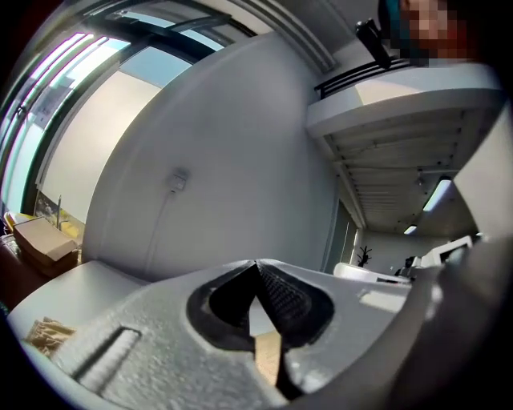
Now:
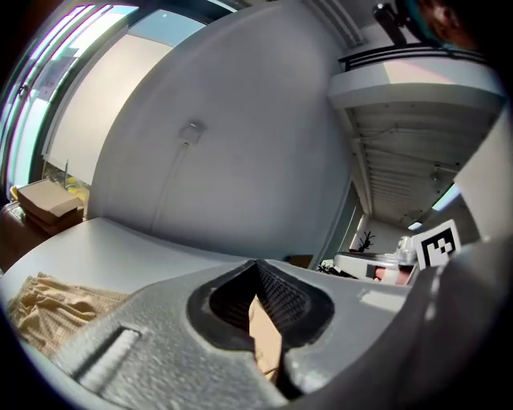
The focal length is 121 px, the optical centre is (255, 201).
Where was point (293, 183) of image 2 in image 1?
[280, 216]
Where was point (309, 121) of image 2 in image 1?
[290, 154]
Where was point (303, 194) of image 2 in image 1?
[291, 224]
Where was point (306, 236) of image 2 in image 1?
[300, 264]
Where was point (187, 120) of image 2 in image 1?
[173, 168]
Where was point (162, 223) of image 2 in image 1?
[154, 267]
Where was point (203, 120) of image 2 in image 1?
[187, 168]
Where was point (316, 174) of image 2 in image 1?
[302, 202]
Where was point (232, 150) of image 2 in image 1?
[217, 193]
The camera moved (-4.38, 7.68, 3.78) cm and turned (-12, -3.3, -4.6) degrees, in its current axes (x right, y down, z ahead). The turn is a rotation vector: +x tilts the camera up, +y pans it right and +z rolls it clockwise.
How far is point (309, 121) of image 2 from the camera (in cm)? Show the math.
Same point in image 1: (290, 154)
Lens distortion: too large to triangulate
Depth ≈ 87.3 cm
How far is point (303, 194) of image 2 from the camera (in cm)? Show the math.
Same point in image 1: (291, 224)
Lens distortion: small
Without the rotation = (291, 224) rotated by (12, 3.3, 4.6) degrees = (297, 202)
Parallax in y = 202 - 194 = 8 px, too small to triangulate
Depth ≈ 101.0 cm
